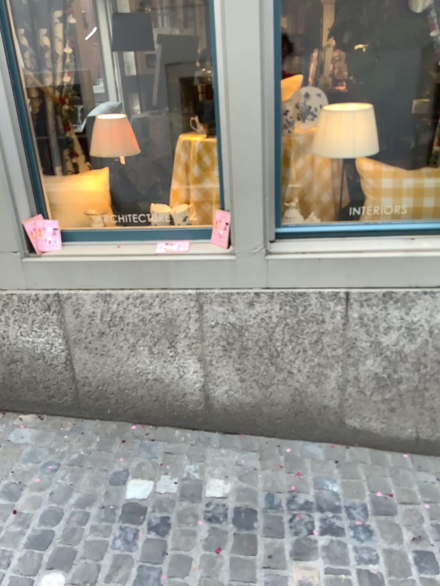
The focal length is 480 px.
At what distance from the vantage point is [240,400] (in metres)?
2.22

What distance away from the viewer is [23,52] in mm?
2025

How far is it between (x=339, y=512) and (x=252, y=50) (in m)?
1.76

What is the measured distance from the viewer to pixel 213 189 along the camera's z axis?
2201 mm

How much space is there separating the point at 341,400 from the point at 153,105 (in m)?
2.39

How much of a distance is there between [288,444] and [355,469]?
31 centimetres

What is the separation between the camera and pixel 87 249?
212 cm

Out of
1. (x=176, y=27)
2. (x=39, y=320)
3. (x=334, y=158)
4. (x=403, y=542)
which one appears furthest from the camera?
(x=176, y=27)

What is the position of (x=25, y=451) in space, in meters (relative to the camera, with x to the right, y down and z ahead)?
(-0.86, 0.73, 2.12)

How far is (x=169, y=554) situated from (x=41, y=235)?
136 cm

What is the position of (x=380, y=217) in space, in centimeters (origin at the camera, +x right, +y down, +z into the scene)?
(70, -30, 208)

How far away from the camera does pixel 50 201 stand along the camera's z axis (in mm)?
2229

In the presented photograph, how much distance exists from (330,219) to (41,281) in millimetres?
1332

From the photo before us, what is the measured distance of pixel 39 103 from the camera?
2.19m

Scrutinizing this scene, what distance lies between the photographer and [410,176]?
2.04 m

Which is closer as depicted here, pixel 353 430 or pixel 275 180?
pixel 275 180

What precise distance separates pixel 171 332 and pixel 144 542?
0.83m

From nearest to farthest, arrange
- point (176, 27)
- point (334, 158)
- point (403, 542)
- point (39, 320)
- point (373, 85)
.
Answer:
point (403, 542), point (334, 158), point (39, 320), point (373, 85), point (176, 27)

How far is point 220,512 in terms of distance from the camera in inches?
73.2

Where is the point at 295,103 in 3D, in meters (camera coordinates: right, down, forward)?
(0.38, -0.92, 2.41)

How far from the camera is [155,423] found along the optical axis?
2.31m

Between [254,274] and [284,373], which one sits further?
[284,373]

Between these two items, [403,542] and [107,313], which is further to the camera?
[107,313]
